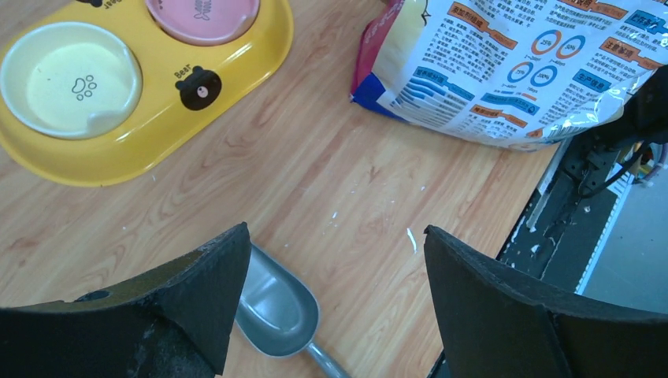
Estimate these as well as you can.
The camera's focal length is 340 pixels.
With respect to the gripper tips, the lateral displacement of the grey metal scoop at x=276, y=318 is 3 inches to the left.
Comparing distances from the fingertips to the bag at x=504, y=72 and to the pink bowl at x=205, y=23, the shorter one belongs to the bag.
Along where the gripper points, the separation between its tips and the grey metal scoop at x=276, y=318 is 2 inches.
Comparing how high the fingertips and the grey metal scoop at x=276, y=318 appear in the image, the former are higher.
